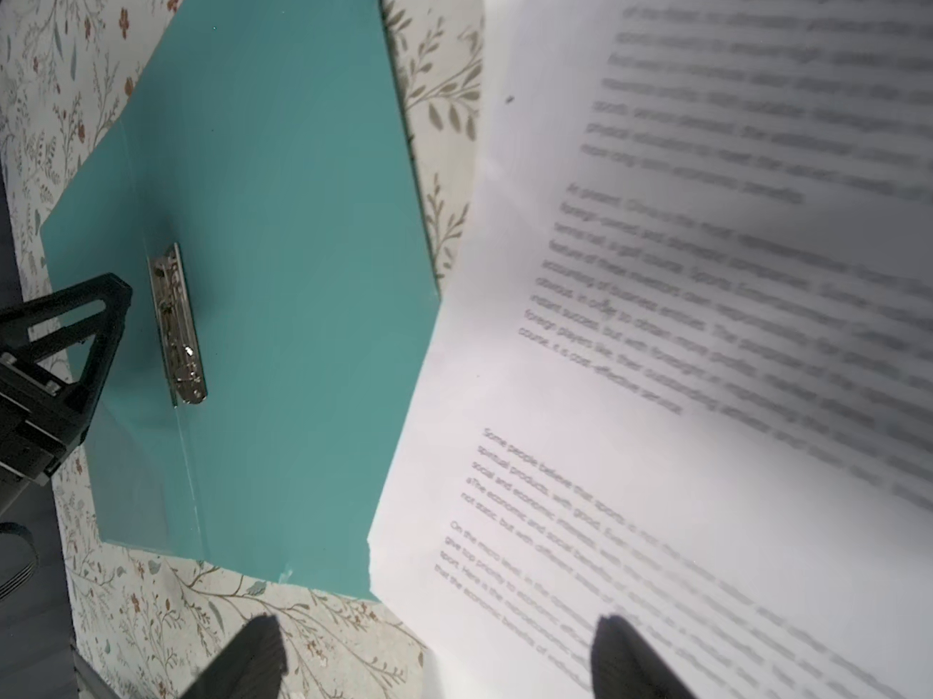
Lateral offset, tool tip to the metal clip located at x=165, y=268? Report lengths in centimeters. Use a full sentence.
The horizontal offset in the image from the tool tip to the metal clip located at x=165, y=268 is 17.8 centimeters to the left.
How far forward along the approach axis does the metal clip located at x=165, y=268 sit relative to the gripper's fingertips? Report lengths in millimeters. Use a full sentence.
Only counting the approach direction, the metal clip located at x=165, y=268 is forward of the fingertip plane by 256 millimeters.
